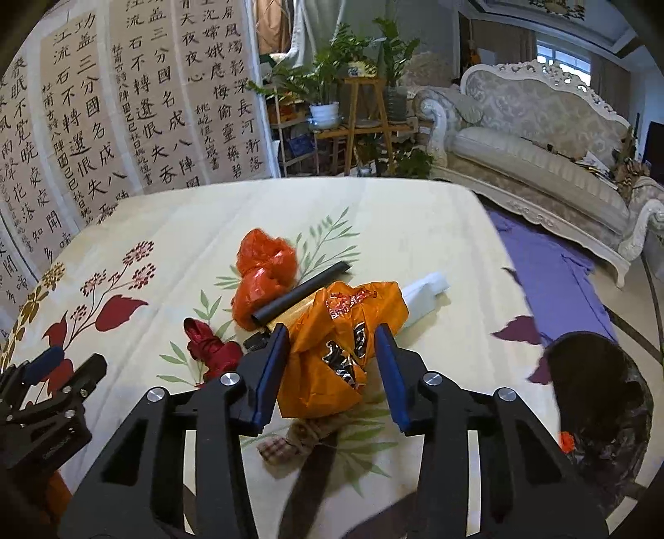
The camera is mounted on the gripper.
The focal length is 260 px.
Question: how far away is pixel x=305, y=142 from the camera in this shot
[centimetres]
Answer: Pixel x=305, y=142 sits about 146.5 cm away.

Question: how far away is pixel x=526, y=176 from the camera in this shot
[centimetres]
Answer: Pixel x=526, y=176 sits about 108.1 cm away.

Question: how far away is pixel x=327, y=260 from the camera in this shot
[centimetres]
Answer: Pixel x=327, y=260 sits about 24.0 cm away.

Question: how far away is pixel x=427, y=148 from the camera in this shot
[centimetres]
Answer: Pixel x=427, y=148 sits about 150.7 cm away.

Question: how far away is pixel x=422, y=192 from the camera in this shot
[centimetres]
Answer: Pixel x=422, y=192 sits about 32.8 cm away.

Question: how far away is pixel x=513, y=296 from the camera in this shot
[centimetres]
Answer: Pixel x=513, y=296 sits about 18.3 cm away.

